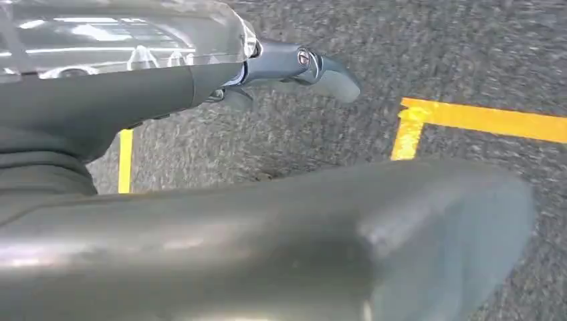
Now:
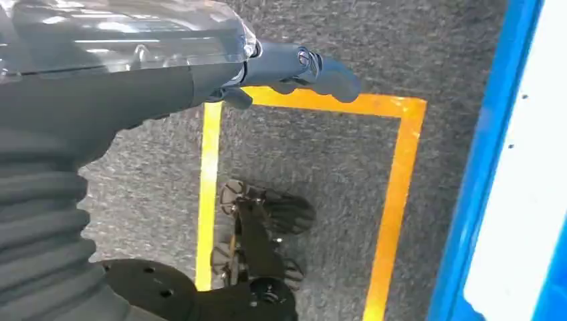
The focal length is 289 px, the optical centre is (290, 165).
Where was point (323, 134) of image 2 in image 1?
[350, 123]
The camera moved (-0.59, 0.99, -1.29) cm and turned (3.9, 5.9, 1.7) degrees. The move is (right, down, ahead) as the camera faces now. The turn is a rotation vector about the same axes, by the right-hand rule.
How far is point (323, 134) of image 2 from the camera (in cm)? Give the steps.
In image 1: (350, 123)
Lens distortion: small
Without the rotation = (350, 123) rotated by (-3.9, -5.9, -1.7) degrees = (318, 142)
Disparity in y = 142 - 134 = 8 px, too small to triangulate
Depth ≈ 28.7 cm
